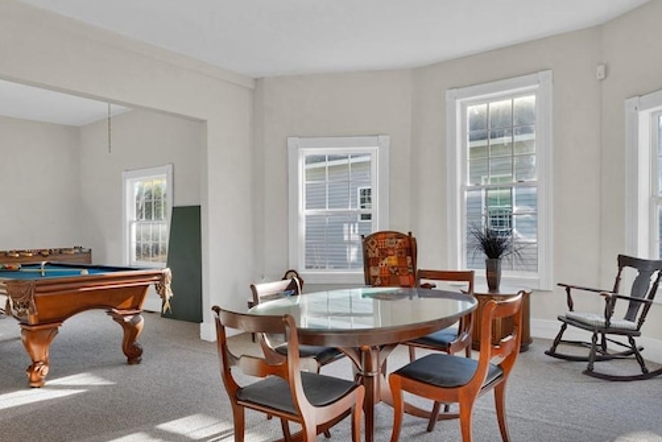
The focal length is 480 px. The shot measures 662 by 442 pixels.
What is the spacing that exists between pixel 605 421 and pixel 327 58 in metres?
4.09

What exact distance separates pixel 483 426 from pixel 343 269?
302cm

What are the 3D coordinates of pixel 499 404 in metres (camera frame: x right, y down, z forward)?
(0.87, 0.95, 2.54)

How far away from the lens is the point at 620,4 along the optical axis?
4.32m

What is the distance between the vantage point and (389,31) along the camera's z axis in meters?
4.59

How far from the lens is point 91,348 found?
4.82 meters

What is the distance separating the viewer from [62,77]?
3.89m

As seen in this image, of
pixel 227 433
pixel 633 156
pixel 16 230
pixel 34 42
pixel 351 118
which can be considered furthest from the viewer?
pixel 16 230

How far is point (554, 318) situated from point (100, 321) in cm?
545

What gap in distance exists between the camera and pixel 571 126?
4.88 meters

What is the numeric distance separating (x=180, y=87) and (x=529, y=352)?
4309mm

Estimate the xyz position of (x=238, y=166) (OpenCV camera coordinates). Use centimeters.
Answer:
(-111, -64, 570)

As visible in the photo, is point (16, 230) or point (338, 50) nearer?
point (338, 50)

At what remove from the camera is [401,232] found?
5553mm

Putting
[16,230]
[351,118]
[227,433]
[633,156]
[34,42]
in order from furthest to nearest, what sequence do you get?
[16,230] → [351,118] → [633,156] → [34,42] → [227,433]

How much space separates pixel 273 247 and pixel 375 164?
1552 millimetres

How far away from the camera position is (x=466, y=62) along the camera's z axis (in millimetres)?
5383

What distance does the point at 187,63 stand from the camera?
16.5 ft

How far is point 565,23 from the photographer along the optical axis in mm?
4649

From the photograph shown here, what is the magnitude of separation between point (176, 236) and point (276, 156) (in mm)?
1874

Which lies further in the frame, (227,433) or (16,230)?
(16,230)

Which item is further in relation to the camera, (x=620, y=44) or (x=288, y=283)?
(x=620, y=44)

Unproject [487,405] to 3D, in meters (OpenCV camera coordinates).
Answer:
(1.04, 1.24, 3.27)
